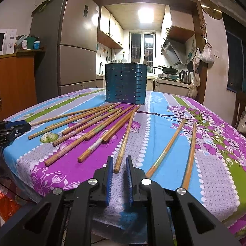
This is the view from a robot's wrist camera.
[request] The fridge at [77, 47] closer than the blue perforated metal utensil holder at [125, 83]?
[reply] No
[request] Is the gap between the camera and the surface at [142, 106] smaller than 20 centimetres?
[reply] No
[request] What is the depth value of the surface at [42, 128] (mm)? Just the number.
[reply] 211
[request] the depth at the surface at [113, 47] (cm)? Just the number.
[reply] 289.3
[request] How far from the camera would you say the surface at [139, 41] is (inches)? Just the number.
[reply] 113.9
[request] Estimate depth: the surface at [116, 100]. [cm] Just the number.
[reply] 40.6
